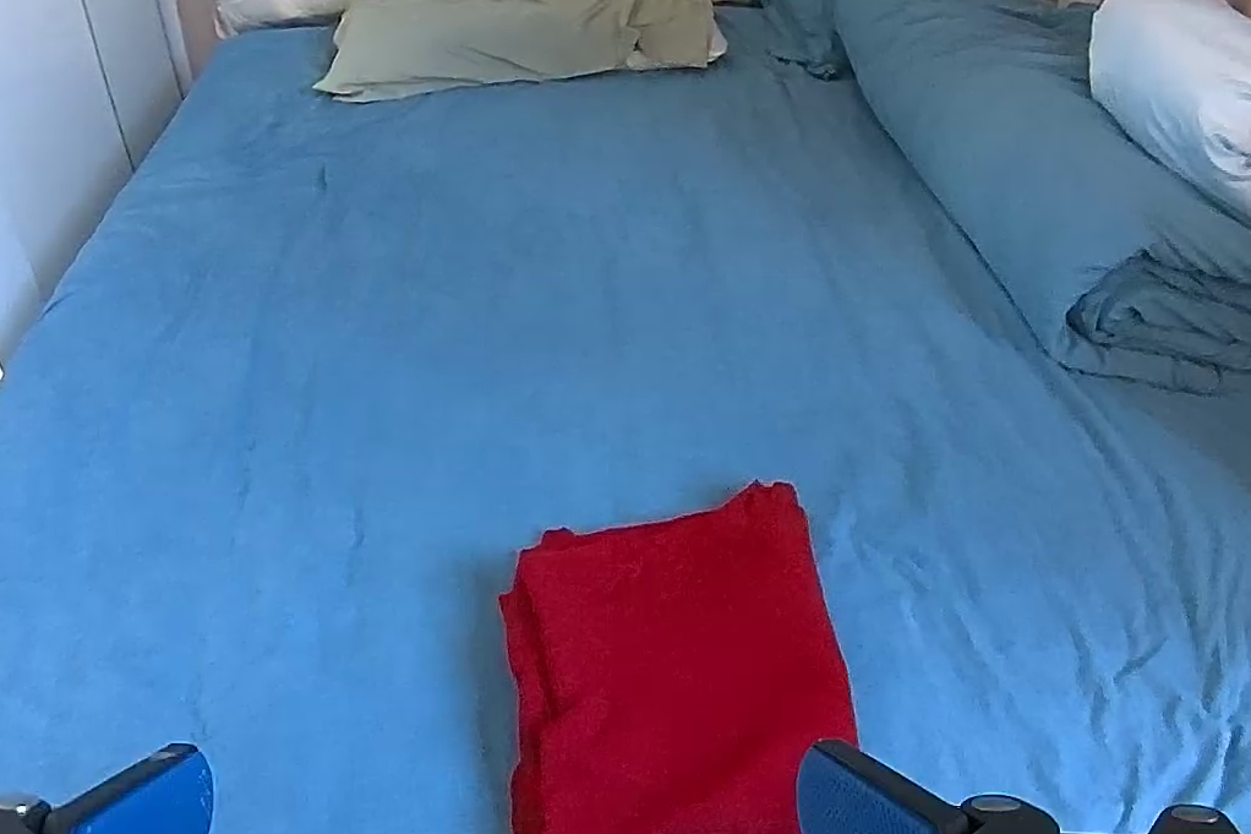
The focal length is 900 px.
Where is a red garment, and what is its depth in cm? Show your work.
Position in the image: (670, 681)
Edge pixels: (514, 686), (844, 660)
Apparent size = √((844 − 514)² + (686 − 660)²) = 331 px
Actual size ≈ 22.5 cm
Distance = focal length × actual size / apparent size = 900 × 22.5 / 331 = 61.2 cm
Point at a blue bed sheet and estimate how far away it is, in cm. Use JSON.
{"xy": [394, 332], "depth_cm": 88.1}
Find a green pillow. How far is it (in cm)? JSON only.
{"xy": [529, 22], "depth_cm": 129.0}
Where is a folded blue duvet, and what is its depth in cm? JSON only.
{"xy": [1116, 185], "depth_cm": 68.8}
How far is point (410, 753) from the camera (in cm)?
57.7
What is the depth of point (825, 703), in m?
0.559
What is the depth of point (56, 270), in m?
1.222
